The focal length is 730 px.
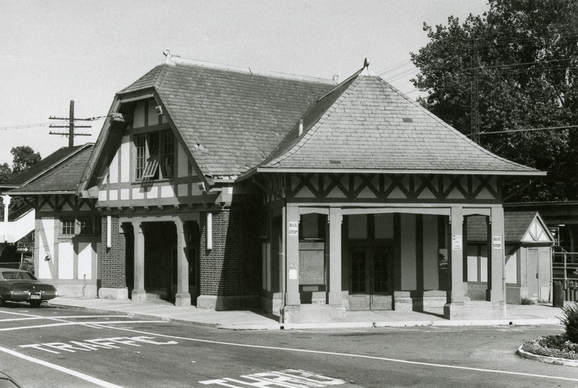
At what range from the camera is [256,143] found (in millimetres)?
25672

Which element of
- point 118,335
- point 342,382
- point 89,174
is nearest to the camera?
point 342,382

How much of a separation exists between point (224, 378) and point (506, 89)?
104 ft

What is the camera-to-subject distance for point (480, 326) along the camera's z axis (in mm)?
20453

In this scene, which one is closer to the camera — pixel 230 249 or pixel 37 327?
pixel 37 327

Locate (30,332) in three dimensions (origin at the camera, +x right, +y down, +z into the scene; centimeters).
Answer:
(-618, 333, 1734)

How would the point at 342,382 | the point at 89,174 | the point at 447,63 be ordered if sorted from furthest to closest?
the point at 447,63 → the point at 89,174 → the point at 342,382

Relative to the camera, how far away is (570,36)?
3962 cm

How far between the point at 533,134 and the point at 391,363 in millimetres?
28310

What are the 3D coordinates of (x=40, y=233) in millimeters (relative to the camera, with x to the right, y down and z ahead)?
(-10777, 1710, 31484)

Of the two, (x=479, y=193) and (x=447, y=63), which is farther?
(x=447, y=63)

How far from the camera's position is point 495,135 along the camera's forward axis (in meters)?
41.0

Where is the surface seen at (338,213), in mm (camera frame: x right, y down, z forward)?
(1425, 572, 20875)

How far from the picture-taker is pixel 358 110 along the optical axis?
22.9 m

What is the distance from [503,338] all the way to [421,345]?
2.61m

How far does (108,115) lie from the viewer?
27172 mm

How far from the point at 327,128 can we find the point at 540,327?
8388 millimetres

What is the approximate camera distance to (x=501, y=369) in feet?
41.5

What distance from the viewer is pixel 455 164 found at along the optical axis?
2098cm

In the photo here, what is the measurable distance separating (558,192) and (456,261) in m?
23.9

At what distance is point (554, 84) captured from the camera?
41.2 meters

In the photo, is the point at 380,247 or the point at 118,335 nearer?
the point at 118,335

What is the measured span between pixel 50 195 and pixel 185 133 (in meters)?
10.1
